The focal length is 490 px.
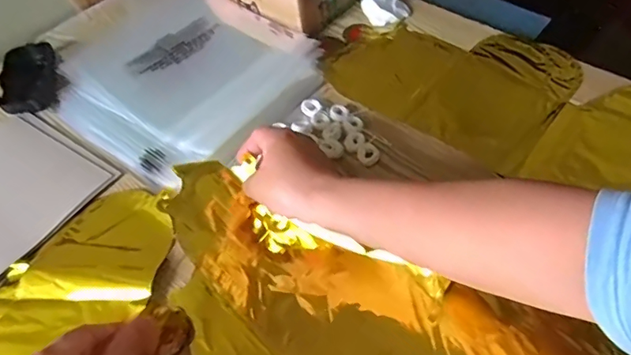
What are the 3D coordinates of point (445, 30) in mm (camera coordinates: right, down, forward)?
(169, -190, 614)

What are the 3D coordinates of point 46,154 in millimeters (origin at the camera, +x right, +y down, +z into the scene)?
(-290, -26, 556)

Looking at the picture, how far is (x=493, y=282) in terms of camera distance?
31.5 cm

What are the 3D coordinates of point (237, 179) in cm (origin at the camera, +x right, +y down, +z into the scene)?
(-7.3, 0.1, 46.9)

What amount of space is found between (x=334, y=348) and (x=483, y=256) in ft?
0.476

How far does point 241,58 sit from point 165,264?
0.265 m

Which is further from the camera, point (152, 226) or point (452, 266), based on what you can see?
point (152, 226)

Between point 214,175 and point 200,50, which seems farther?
point 200,50

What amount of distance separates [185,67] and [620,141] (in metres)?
0.484

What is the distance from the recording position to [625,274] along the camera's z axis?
253 millimetres

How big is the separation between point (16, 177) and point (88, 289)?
0.187 m

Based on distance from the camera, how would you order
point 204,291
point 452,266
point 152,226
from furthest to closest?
point 152,226 > point 204,291 > point 452,266

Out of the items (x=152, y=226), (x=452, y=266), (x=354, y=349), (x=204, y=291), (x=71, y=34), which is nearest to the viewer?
(x=452, y=266)

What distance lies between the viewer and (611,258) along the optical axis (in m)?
0.259

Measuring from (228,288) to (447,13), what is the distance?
0.444 metres

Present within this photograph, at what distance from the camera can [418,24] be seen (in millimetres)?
619

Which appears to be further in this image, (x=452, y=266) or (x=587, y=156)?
(x=587, y=156)

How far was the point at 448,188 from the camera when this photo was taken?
0.318 m

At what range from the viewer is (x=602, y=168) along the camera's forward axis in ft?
1.502

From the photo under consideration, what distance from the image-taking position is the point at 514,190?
0.293 metres

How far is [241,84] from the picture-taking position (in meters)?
0.569

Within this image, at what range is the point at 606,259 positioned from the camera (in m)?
0.261

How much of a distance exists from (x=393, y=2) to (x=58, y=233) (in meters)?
0.467
